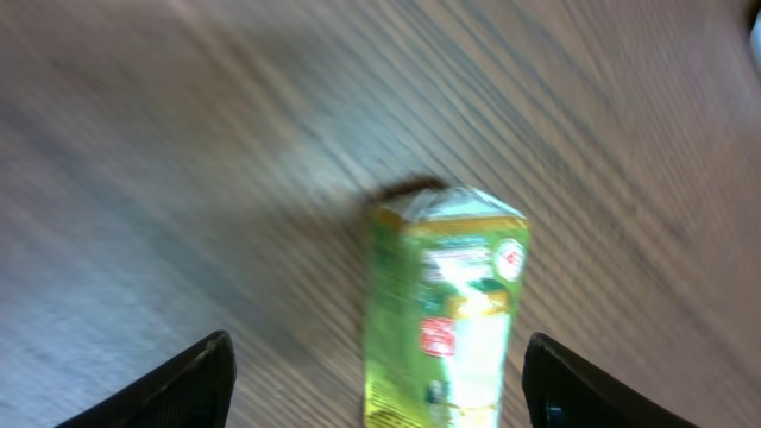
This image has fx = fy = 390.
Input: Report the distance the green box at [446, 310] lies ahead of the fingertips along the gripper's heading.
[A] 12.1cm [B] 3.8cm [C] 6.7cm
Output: B
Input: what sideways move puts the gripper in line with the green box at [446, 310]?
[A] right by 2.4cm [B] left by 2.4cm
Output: A
